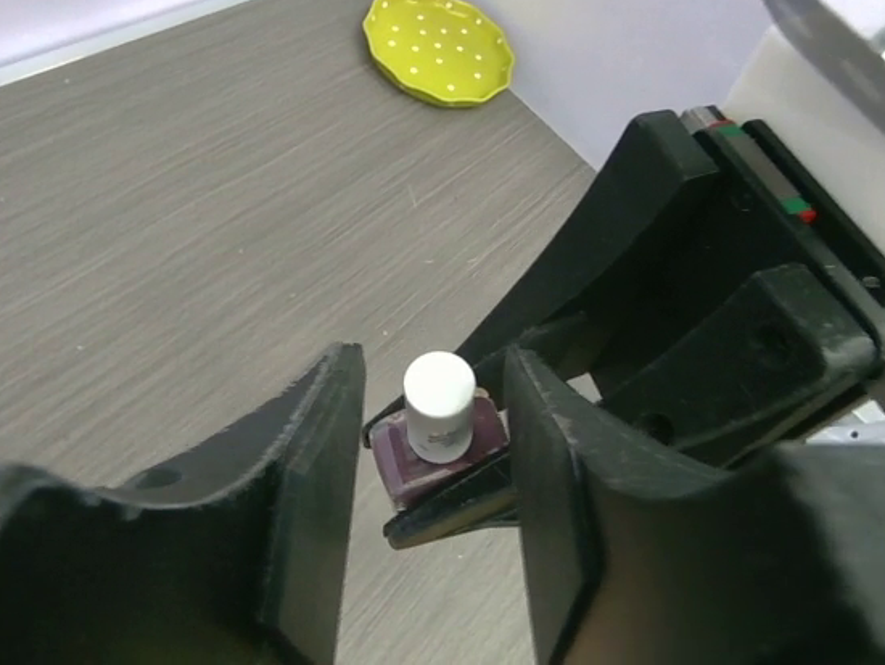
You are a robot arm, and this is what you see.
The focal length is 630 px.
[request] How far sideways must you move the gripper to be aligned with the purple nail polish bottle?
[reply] My estimate is 0.3 cm right.
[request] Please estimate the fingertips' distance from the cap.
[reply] roughly 1.3 cm
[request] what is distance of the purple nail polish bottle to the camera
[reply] 14.1 cm.
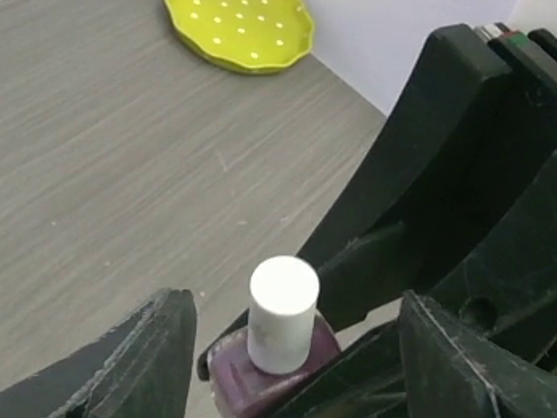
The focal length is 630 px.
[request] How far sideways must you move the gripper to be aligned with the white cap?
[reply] My estimate is 0.2 cm left.
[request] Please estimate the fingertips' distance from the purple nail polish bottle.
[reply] roughly 1.0 cm
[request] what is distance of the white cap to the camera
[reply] 14.1 cm.
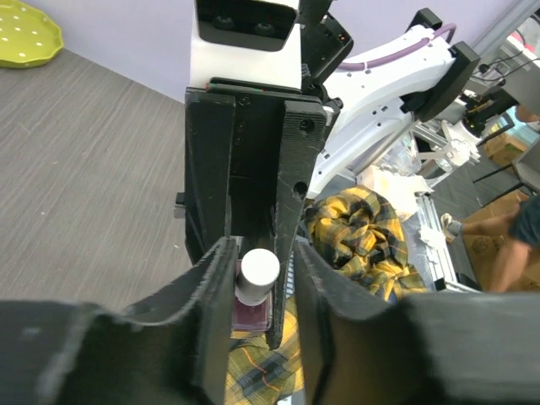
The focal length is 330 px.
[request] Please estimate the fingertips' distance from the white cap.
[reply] roughly 2.0 cm
